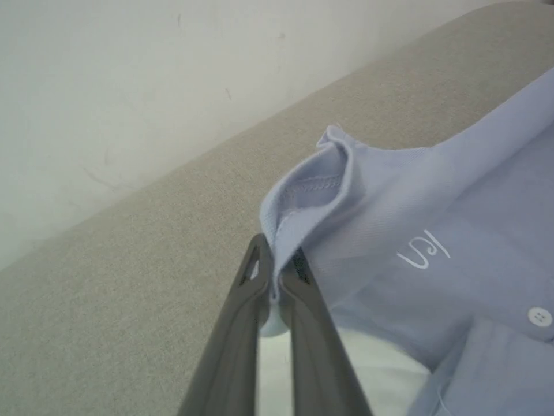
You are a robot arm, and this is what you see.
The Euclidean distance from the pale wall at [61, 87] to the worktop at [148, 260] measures twenty-six centimetres.
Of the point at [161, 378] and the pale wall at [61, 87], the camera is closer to the point at [161, 378].
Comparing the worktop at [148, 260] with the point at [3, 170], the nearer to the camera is the worktop at [148, 260].
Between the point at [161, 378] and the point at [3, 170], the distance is thirty-nine centimetres.
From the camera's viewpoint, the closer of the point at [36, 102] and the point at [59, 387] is the point at [59, 387].
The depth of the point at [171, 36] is thirty-seven centimetres.
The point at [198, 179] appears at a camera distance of thirty-six centimetres.
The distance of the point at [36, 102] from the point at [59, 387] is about thirty-four centimetres.
